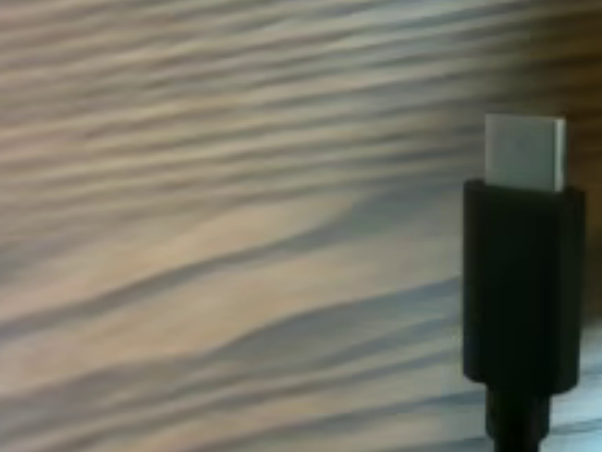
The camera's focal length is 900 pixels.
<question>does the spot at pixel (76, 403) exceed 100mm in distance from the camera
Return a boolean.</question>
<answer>true</answer>
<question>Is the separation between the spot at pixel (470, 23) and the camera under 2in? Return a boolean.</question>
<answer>false</answer>
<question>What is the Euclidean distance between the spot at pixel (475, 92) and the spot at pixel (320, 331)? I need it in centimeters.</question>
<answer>about 4.3cm</answer>
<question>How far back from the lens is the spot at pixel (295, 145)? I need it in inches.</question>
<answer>about 4.9in</answer>
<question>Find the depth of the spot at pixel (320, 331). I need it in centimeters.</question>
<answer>about 13.3cm</answer>
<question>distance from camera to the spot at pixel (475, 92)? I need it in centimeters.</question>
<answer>about 11.1cm</answer>
